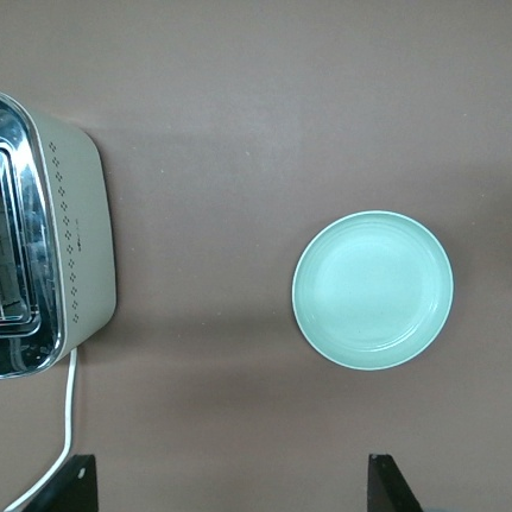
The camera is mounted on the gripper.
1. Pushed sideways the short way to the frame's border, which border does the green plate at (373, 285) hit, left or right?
right
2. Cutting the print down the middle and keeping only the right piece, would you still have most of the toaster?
no
